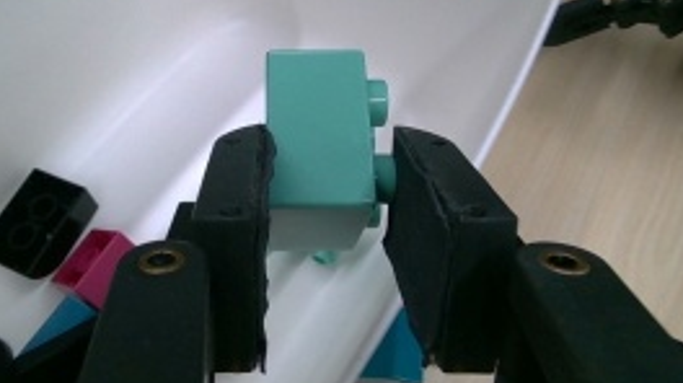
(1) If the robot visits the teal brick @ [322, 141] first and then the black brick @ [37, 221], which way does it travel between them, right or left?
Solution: left
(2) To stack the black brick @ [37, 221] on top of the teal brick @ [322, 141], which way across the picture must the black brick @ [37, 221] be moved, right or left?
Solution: right
